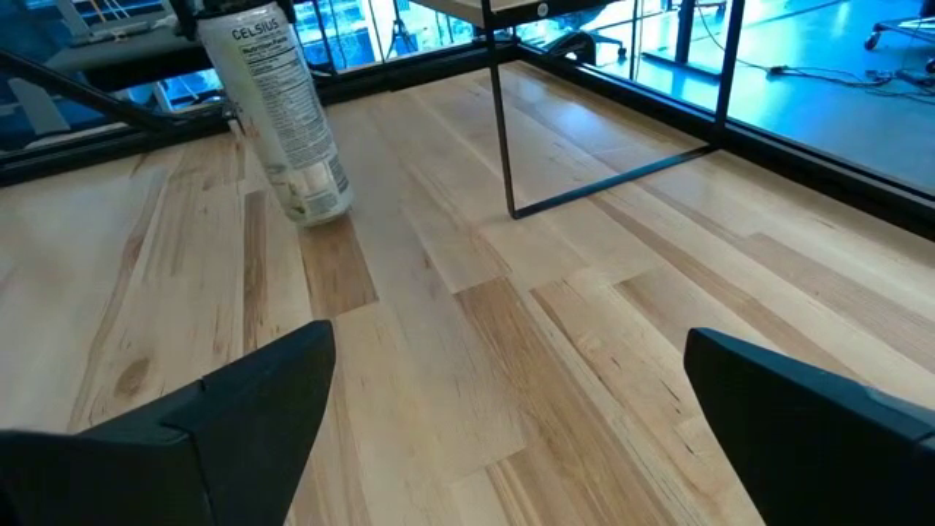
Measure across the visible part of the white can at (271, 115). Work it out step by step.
Real span ≈ 5.5 cm
Opposite edges: (244, 128), (315, 94)
Span in pixels = √((315 − 244)² + (128 − 94)²) = 79 px
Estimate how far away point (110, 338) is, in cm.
31.8
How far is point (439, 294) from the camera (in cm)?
30.9
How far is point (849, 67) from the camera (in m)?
2.71
